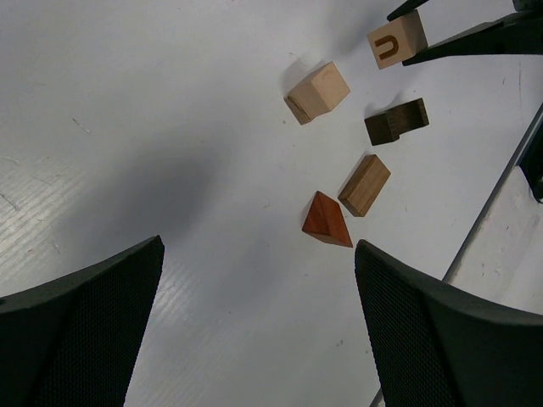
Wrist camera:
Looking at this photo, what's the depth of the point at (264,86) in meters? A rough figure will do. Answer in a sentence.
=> The point at (264,86) sits 0.29 meters from the camera.
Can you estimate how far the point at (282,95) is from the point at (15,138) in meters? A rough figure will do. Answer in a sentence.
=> The distance of the point at (15,138) from the point at (282,95) is about 0.20 meters.
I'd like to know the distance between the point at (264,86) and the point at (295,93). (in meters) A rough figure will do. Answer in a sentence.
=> The distance of the point at (264,86) from the point at (295,93) is about 0.03 meters.
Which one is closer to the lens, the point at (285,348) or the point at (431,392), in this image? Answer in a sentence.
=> Comparing the point at (285,348) with the point at (431,392), the nearer to the camera is the point at (431,392).
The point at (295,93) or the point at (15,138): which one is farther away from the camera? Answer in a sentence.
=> Between the point at (295,93) and the point at (15,138), the object deeper in the scene is the point at (295,93).
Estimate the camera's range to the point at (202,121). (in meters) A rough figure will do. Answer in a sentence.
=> The camera sees the point at (202,121) at a depth of 0.26 meters.
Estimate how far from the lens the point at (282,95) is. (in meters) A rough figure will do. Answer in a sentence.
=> The image puts the point at (282,95) at a depth of 0.30 meters.
